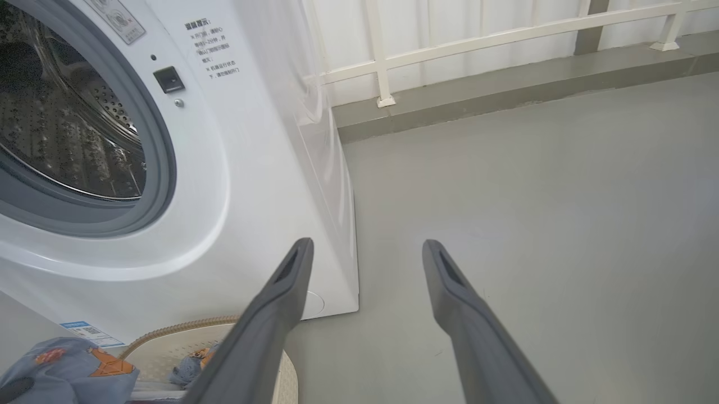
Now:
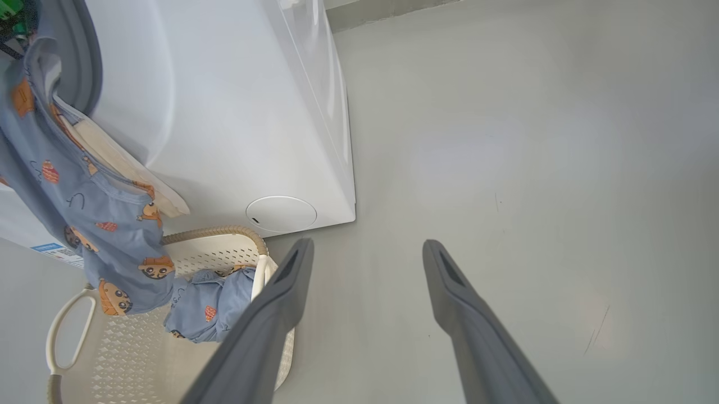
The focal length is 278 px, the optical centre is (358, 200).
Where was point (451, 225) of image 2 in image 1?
hidden
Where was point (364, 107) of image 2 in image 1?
[369, 206]
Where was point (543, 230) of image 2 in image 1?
[529, 323]
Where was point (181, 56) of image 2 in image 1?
[238, 186]
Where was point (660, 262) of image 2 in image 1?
[639, 355]
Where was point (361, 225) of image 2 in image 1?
[364, 314]
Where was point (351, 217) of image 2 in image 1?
[355, 307]
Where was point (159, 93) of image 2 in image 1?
[214, 206]
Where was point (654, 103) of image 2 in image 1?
[617, 207]
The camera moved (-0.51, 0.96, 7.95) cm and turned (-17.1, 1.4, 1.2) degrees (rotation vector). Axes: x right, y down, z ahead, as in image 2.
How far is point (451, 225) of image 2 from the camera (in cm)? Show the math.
Match in image 1: hidden, so can't triangulate
Estimated depth ≈ 43.5 cm
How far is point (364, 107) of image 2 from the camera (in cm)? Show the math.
Match in image 1: (369, 206)
Lens distortion: small
With the camera's turn undone = (369, 206) rotated by (17.1, -1.4, -1.2) degrees = (362, 121)
Shift in y = 121 − 107 = 14 px
Pixels from centre = 121 − 200 = -79 px
Depth = (focal length × move down − pixels from centre × move ahead) / shift = (278 × 0.96 − (-79) × 7.95) / 14 = (266.88 − (-628.05)) / 14 = 894.93 / 14 = 63.9 cm
